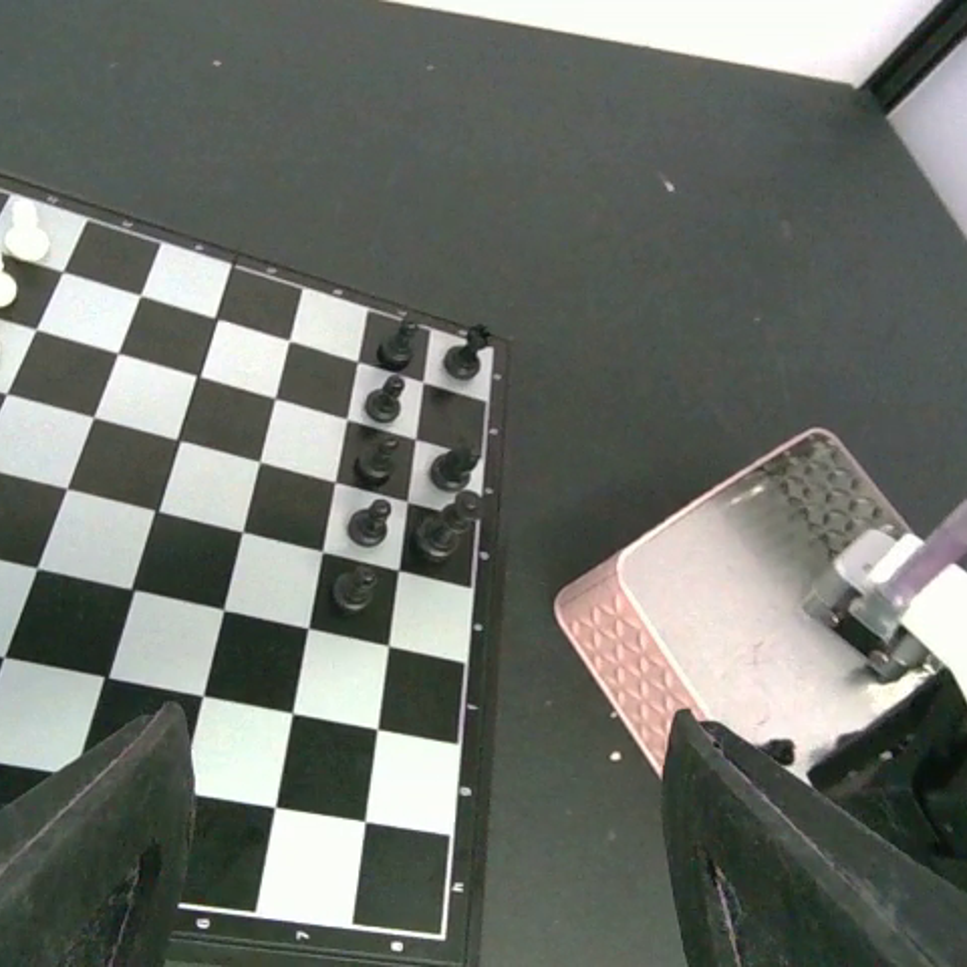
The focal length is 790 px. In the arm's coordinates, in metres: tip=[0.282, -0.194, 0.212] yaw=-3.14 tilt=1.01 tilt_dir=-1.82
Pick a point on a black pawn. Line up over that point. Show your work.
Black pawn: pixel (367, 528)
Where the gripper would land: (216, 866)
Error right in the image ≈ 0.040 m
Error up in the image ≈ 0.121 m
Image right, in the arm's axes = (cos(yaw), sin(yaw)) = (cos(-3.14), sin(-3.14)) = (-1.000, -0.002)
Image up, in the arm's axes = (-sin(yaw), cos(yaw)) = (0.002, -1.000)
Move = error right × image right + error up × image up = 0.040 × (-1.000, -0.002) + 0.121 × (0.002, -1.000) = (-0.040, -0.121) m
Target = tip + move = (0.282, -0.194) + (-0.040, -0.121) = (0.242, -0.315) m
Distance to move = √((-0.040)² + (-0.121)²) = 0.127 m
Lined up before the move (within 0.02 m)? 0.127 ≥ 0.02, so no
